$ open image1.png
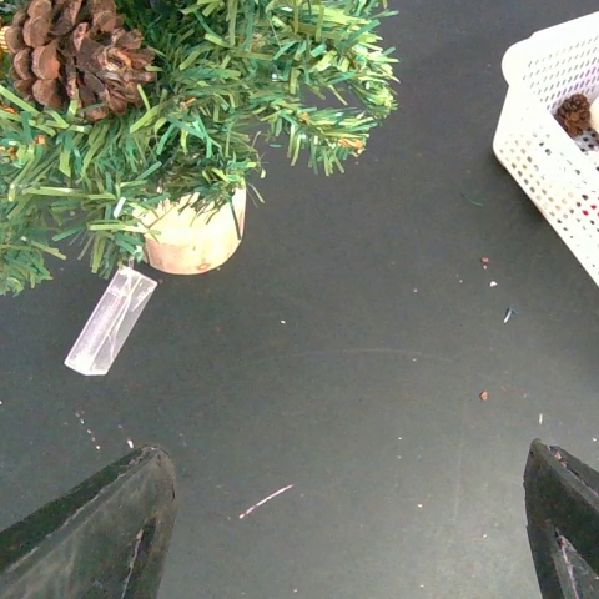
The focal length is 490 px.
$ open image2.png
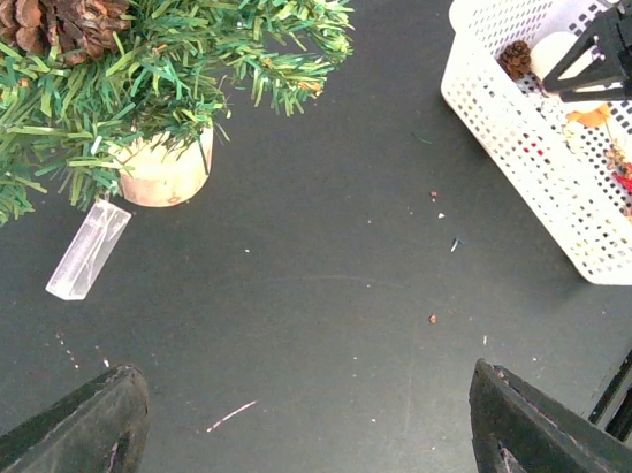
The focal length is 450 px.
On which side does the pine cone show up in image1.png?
left

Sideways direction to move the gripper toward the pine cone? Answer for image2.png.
left

